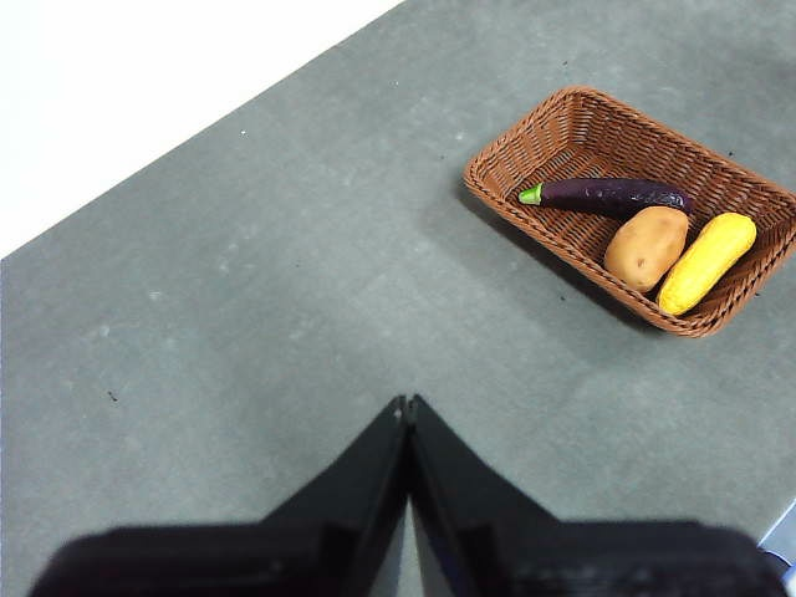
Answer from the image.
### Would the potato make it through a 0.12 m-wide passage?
yep

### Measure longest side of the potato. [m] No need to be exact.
0.09

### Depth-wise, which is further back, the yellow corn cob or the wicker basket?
wicker basket

